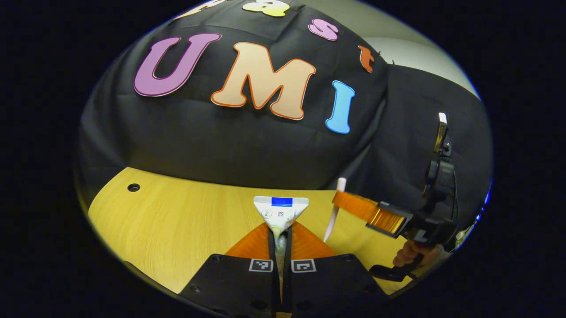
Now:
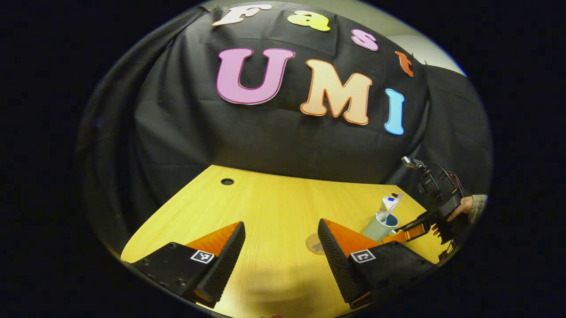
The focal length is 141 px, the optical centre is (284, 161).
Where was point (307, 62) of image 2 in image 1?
[236, 45]
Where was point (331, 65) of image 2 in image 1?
[265, 49]
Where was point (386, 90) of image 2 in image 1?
[334, 82]
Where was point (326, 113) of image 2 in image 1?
[246, 103]
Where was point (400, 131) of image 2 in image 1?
[346, 130]
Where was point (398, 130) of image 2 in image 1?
[343, 128]
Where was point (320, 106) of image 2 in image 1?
[238, 95]
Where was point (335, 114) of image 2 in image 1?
[257, 105]
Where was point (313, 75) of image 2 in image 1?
[237, 58]
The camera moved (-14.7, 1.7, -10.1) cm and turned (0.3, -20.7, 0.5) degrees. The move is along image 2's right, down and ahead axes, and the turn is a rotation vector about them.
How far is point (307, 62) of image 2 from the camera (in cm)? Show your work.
In image 1: (236, 45)
Lens distortion: too large to triangulate
Depth ≈ 43.2 cm
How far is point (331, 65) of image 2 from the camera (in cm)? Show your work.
In image 1: (265, 49)
Lens distortion: too large to triangulate
Depth ≈ 44.3 cm
